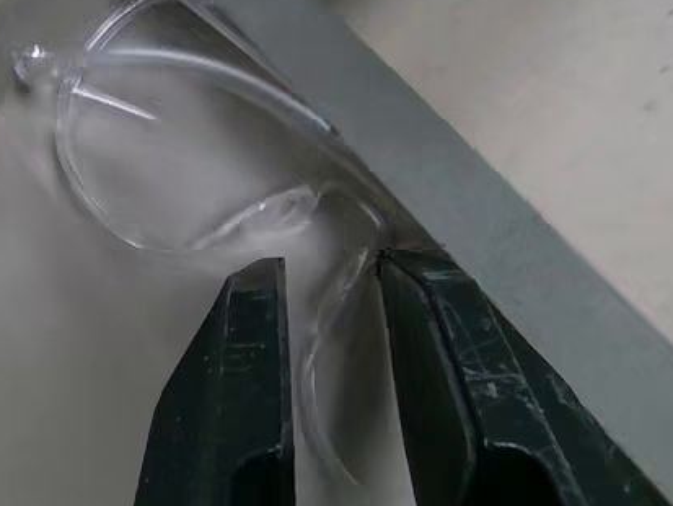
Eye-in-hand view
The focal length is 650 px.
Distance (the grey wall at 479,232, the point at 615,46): 2.0 inches
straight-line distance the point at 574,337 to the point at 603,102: 1.9 inches
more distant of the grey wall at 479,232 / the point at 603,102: the point at 603,102
